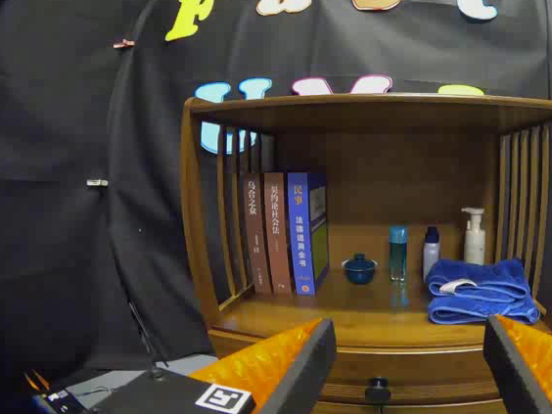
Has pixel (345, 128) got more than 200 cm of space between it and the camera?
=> No
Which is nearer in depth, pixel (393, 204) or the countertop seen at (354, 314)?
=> countertop seen at (354, 314)
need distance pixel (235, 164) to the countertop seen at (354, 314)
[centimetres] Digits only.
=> 37.0
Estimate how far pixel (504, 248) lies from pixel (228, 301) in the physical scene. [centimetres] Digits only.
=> 59.5
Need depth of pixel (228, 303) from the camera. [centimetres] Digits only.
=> 55.9
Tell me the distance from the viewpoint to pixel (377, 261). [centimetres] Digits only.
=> 72.4
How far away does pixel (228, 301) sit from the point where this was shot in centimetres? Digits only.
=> 56.6
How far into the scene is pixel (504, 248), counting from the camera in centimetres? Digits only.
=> 56.8
